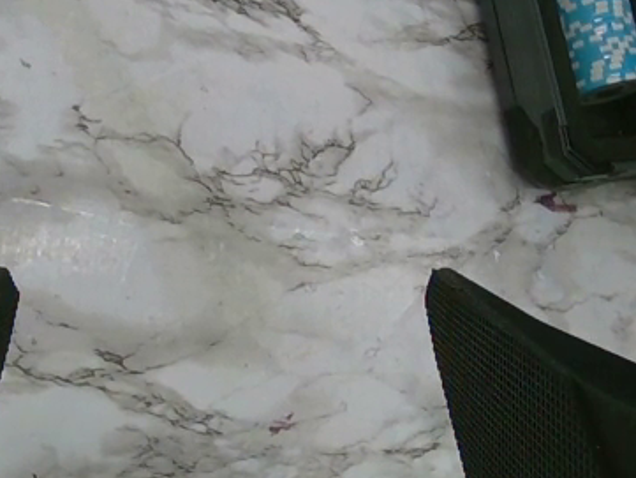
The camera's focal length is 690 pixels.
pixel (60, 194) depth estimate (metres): 0.32
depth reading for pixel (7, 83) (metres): 0.32
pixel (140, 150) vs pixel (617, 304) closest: pixel (140, 150)
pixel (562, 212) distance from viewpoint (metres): 0.42
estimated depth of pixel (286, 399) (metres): 0.35
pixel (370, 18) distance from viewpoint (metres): 0.39
